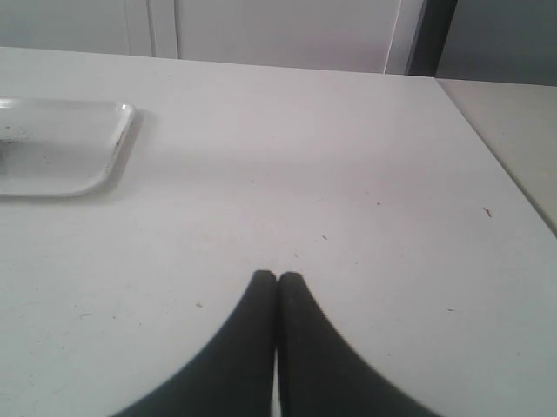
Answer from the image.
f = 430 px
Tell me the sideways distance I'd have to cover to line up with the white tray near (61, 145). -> left 22.3 cm
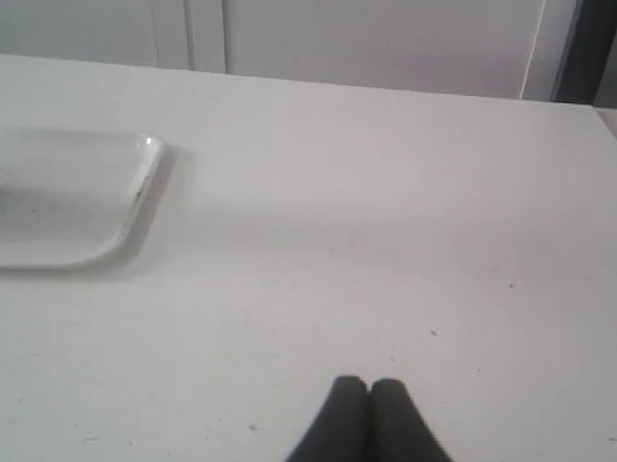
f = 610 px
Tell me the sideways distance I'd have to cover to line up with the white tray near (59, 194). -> left 22.4 cm
